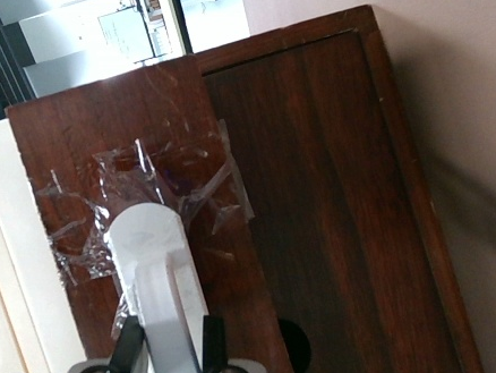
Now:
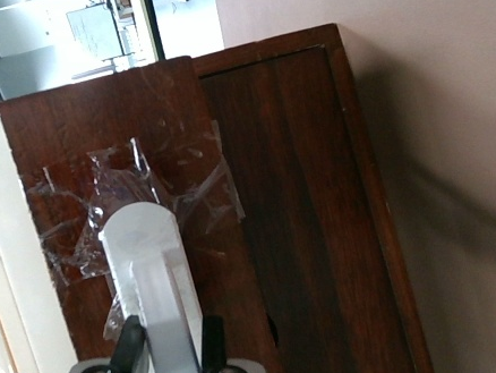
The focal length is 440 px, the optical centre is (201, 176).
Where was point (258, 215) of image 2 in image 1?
[287, 218]
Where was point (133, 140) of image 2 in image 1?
[137, 141]
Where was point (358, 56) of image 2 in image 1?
[396, 39]
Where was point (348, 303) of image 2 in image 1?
[389, 314]
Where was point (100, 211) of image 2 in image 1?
[106, 212]
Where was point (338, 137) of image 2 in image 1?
[374, 130]
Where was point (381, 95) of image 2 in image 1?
[423, 82]
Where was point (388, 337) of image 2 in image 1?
[436, 352]
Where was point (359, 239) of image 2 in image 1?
[401, 243]
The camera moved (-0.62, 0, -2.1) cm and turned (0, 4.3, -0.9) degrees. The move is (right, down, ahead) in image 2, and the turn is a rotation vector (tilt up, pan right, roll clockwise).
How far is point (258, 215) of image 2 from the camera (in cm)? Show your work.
In image 1: (287, 218)
Lens distortion: small
With the camera's turn undone = (287, 218) rotated by (0, -4.3, 0.9) degrees = (252, 219)
Parallax in x = 252 - 258 = -6 px, too small to triangulate
Estimated depth: about 27.9 cm
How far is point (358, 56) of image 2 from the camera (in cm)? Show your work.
In image 1: (396, 39)
Lens distortion: small
With the camera's turn undone = (396, 39) rotated by (0, -4.3, 0.9) degrees = (360, 46)
Parallax in y = 46 - 56 = -10 px
Pixels from centre = 46 - 176 = -130 px
Depth = (focal length * move down - pixels from centre * move ahead) / parallax = (440 * 0 - (-130) * (-2.1)) / (-10) = (0 - 273) / (-10) = -273 / (-10) = 27.3 cm
